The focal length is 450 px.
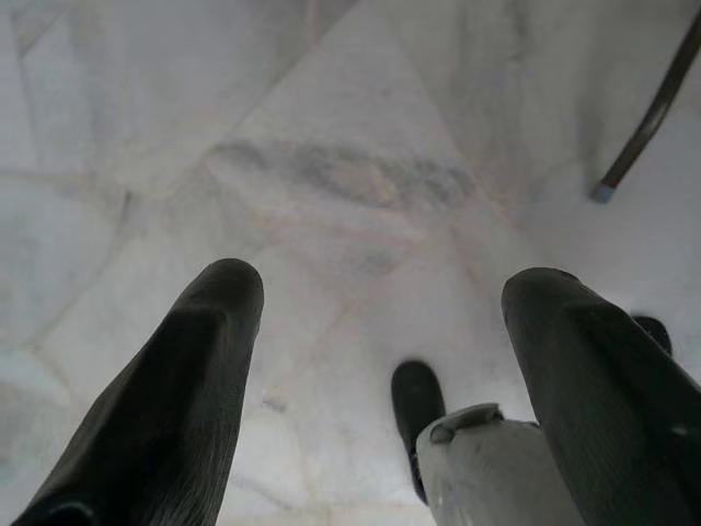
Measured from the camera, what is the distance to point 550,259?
614 millimetres

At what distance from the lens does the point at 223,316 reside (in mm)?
76

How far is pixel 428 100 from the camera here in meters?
0.637

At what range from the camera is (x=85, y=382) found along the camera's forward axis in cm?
65.1

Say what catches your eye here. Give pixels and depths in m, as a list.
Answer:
- pale marble floor (330, 144): 0.643 m

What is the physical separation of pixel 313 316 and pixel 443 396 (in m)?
0.209

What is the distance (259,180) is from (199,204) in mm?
94

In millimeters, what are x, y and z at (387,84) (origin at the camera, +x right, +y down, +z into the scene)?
(50, -254, 642)

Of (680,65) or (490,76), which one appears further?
(490,76)

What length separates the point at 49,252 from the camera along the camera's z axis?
0.666 m

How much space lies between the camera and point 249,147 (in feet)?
2.136

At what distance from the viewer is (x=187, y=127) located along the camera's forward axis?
66.1cm

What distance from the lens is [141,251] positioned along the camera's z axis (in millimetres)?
655

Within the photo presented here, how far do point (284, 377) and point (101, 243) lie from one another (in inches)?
13.21

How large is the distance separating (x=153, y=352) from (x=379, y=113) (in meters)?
0.621

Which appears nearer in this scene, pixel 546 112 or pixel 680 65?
pixel 680 65

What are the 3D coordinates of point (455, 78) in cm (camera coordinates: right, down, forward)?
(14.7, -26.1, 63.6)
